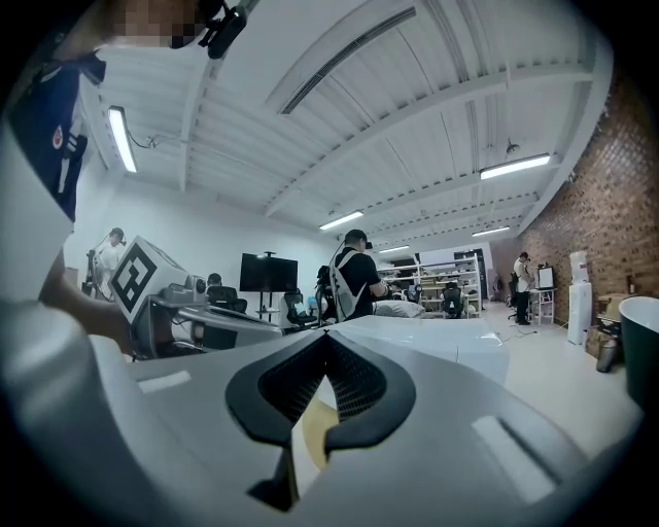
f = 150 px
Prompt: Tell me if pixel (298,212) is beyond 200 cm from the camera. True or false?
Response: True.

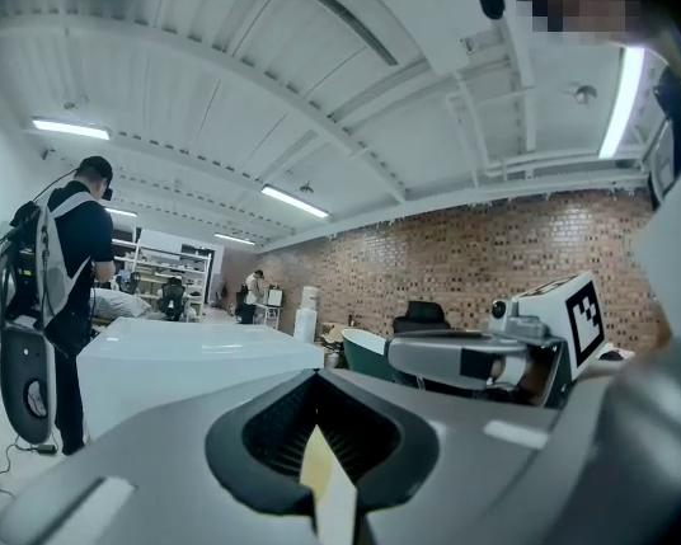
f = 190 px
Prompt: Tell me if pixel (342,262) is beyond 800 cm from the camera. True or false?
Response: False.

